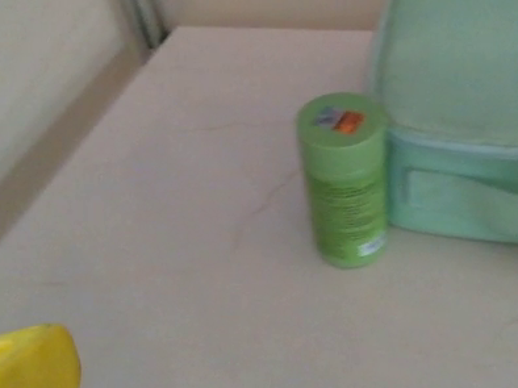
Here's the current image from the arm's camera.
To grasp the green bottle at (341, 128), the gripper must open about 4.5 cm.
